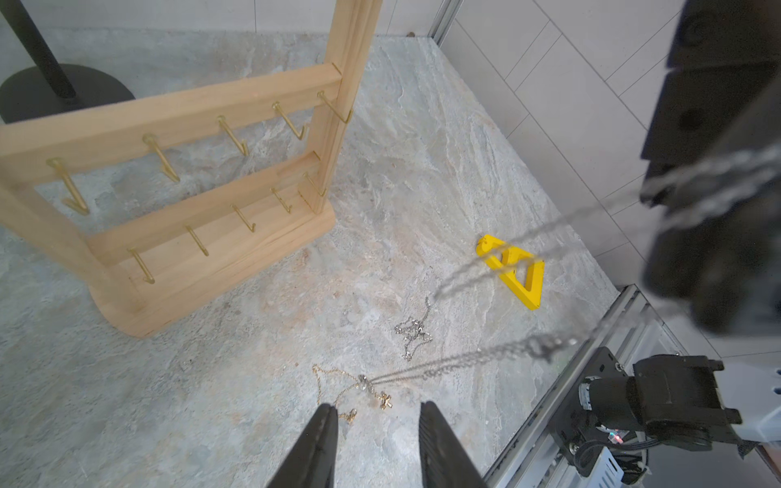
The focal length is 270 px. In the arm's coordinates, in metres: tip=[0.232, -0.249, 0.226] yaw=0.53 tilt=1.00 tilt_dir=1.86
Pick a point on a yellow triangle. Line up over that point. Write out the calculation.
Yellow triangle: at (533, 286)
Spot straight below the gripper: (302, 411)
Gap right in the image ≈ 0.340 m
Gap up in the image ≈ 0.165 m
Image right, in the arm's axes = (cos(yaw), sin(yaw)) = (cos(0.53), sin(0.53)) = (0.863, 0.506)
Image up, in the arm's axes = (-sin(yaw), cos(yaw)) = (-0.506, 0.863)
Move = gap right · image right + gap up · image up = 0.340 · (0.863, 0.506) + 0.165 · (-0.506, 0.863) = (0.210, 0.314) m
Goal = tip + move = (0.232, -0.249) + (0.210, 0.314) = (0.442, 0.065) m
Distance to move = √(0.210² + 0.314²) = 0.378 m
Already lined up (within 0.02 m)? 0.378 ≥ 0.02, so no
